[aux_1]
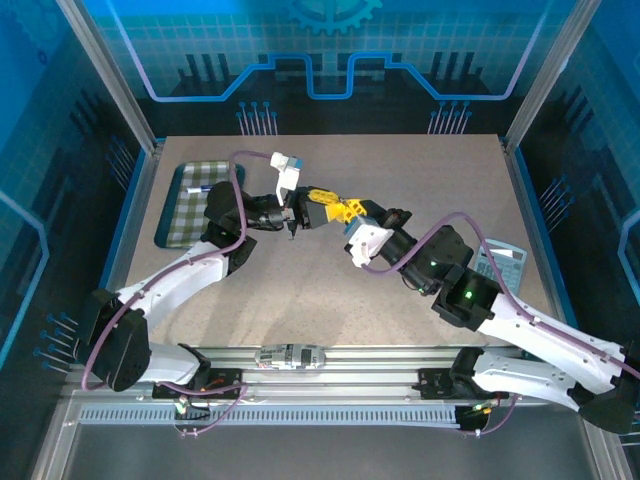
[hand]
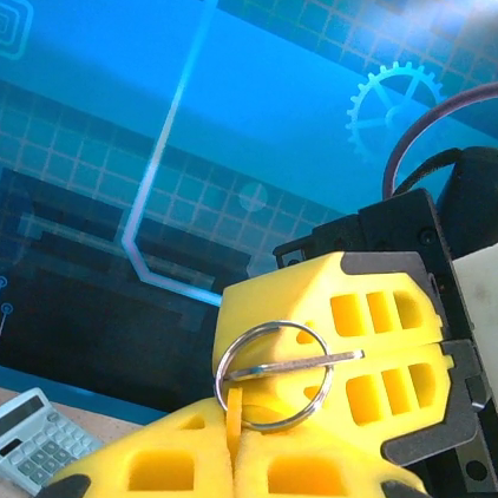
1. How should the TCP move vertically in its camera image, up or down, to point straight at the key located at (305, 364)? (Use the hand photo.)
Up.
